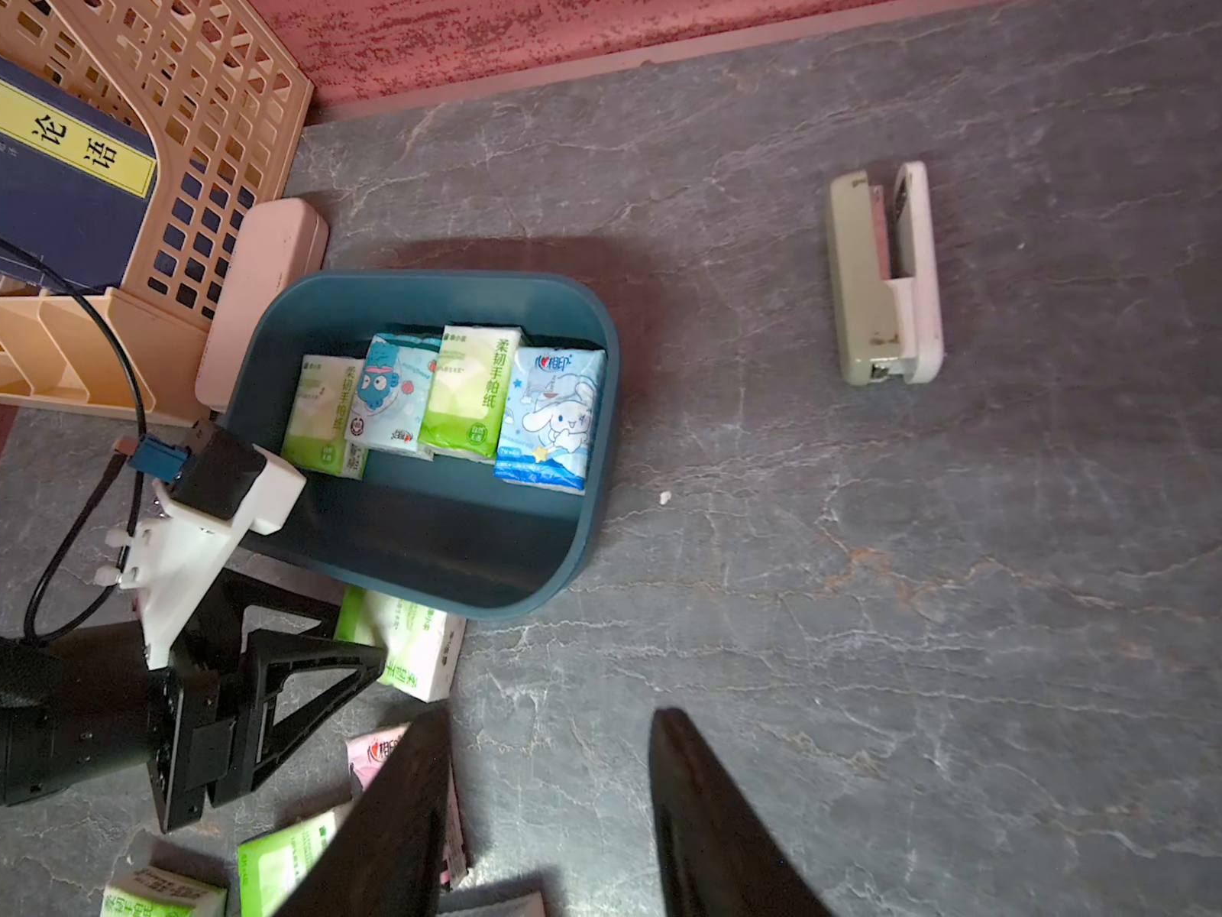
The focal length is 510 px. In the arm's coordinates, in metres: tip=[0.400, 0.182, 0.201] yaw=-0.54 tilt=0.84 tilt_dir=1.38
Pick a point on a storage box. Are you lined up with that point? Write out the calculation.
Storage box: pixel (438, 548)
Where the gripper would land if it went straight down: (675, 670)
Offset right in the picture: about -0.138 m
Offset up in the picture: about 0.062 m
Picture right, in the arm's axes = (cos(yaw), sin(yaw)) = (cos(-0.54), sin(-0.54)) = (0.858, -0.514)
Picture up, in the arm's axes = (-sin(yaw), cos(yaw)) = (0.514, 0.858)
Move = offset right * picture right + offset up * picture up = -0.138 * (0.858, -0.514) + 0.062 * (0.514, 0.858) = (-0.087, 0.124) m
New position = tip + move = (0.400, 0.182) + (-0.087, 0.124) = (0.313, 0.306) m
Distance to move = sqrt((-0.087)^2 + 0.124^2) = 0.151 m
Lined up (within 0.02 m)? 0.151 >= 0.02, so no
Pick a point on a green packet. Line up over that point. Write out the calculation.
Green packet: pixel (407, 647)
Where the gripper would land if it went straight down: (675, 670)
Offset right in the picture: about -0.139 m
Offset up in the picture: about 0.009 m
Picture right, in the arm's axes = (cos(yaw), sin(yaw)) = (cos(-0.54), sin(-0.54)) = (0.858, -0.514)
Picture up, in the arm's axes = (-sin(yaw), cos(yaw)) = (0.514, 0.858)
Move = offset right * picture right + offset up * picture up = -0.139 * (0.858, -0.514) + 0.009 * (0.514, 0.858) = (-0.115, 0.079) m
New position = tip + move = (0.400, 0.182) + (-0.115, 0.079) = (0.285, 0.261) m
Distance to move = sqrt((-0.115)^2 + 0.079^2) = 0.140 m
Lined up to begin with (within 0.02 m)? 0.140 >= 0.02, so no
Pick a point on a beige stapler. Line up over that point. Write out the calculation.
Beige stapler: pixel (884, 273)
Where the gripper would land if it went straight down: (675, 670)
Offset right in the picture: about 0.114 m
Offset up in the picture: about 0.171 m
Picture right, in the arm's axes = (cos(yaw), sin(yaw)) = (cos(-0.54), sin(-0.54)) = (0.858, -0.514)
Picture up, in the arm's axes = (-sin(yaw), cos(yaw)) = (0.514, 0.858)
Move = offset right * picture right + offset up * picture up = 0.114 * (0.858, -0.514) + 0.171 * (0.514, 0.858) = (0.186, 0.088) m
New position = tip + move = (0.400, 0.182) + (0.186, 0.088) = (0.586, 0.270) m
Distance to move = sqrt(0.186^2 + 0.088^2) = 0.206 m
Lined up to begin with (within 0.02 m)? 0.206 >= 0.02, so no
